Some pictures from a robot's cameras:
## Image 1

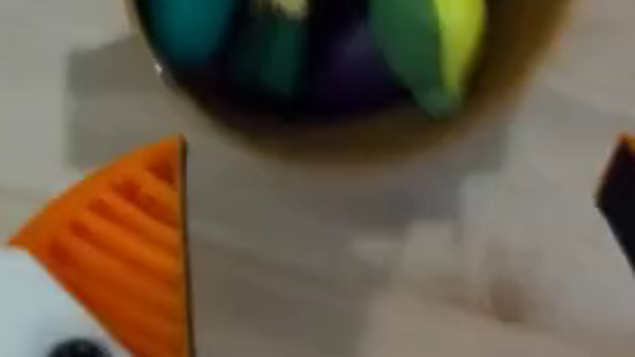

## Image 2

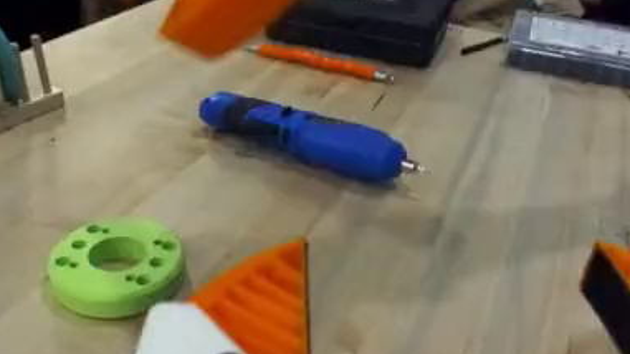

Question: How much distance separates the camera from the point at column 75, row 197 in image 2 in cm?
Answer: 49 centimetres

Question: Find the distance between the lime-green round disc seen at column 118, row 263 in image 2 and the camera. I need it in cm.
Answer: 42 centimetres

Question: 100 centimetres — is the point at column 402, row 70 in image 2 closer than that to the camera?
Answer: yes

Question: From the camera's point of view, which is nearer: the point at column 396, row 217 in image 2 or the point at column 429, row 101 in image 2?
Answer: the point at column 396, row 217 in image 2

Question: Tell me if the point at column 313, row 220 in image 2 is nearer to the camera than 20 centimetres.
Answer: no

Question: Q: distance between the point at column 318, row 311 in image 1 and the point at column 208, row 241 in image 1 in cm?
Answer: 6 centimetres

